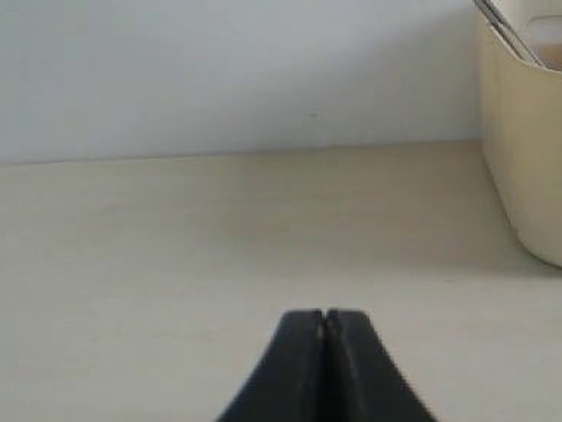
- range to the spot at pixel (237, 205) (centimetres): 59.2
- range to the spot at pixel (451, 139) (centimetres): 67.0
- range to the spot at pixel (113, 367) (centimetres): 43.1
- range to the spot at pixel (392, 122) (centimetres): 66.3
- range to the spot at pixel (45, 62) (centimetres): 64.0
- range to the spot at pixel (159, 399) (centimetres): 40.5
